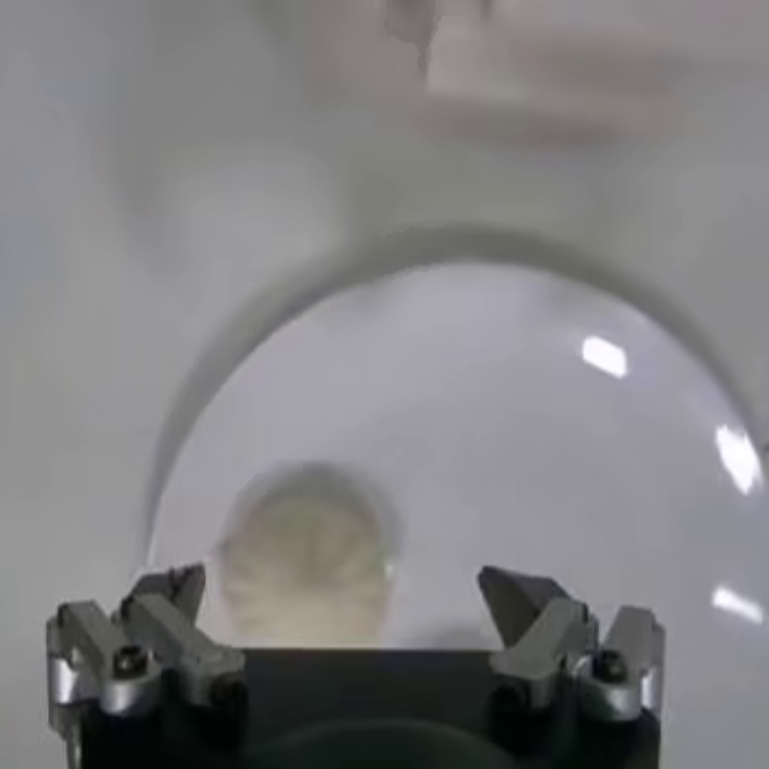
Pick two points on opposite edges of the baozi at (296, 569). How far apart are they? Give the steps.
Actual span ≈ 8.3 cm
Edges: (222, 569), (387, 569)
Apparent span = 387 − 222 = 165 px
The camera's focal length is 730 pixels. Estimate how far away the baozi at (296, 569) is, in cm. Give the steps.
Depth = focal length × actual span / apparent span = 730 × 8.3 / 165 = 36.7 cm
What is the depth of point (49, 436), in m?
0.360
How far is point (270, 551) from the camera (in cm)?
36.2
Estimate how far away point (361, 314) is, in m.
0.360
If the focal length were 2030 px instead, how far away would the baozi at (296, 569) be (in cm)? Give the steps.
Depth = focal length × actual span / apparent span = 2030 × 8.3 / 165 = 102.1 cm
